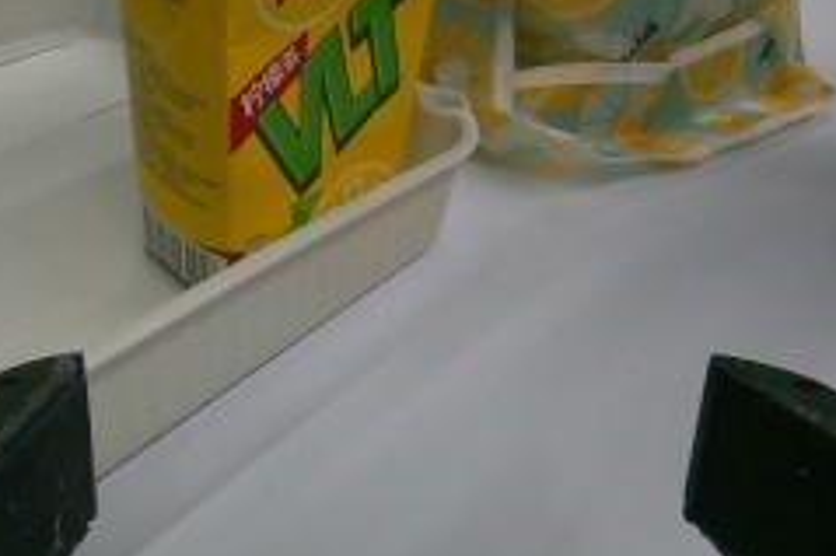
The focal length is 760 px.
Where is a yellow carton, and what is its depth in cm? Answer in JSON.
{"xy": [278, 12], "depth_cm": 16.3}
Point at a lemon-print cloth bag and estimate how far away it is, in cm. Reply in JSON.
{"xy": [617, 43], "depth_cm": 28.1}
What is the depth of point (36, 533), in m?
0.08
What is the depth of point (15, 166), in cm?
25.4
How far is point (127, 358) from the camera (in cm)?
15.4
